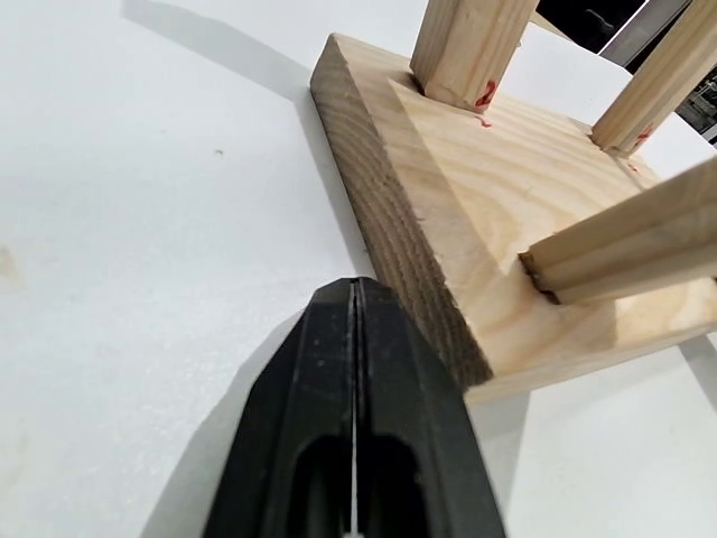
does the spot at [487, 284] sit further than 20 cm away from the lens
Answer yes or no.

No.

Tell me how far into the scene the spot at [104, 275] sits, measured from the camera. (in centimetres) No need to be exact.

8 cm.

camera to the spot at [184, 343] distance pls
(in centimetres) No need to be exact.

8 cm.

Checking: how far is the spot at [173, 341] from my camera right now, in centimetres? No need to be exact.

8 cm.

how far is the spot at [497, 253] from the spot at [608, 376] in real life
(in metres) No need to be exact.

0.08 m.

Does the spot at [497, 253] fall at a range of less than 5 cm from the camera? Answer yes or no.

No.

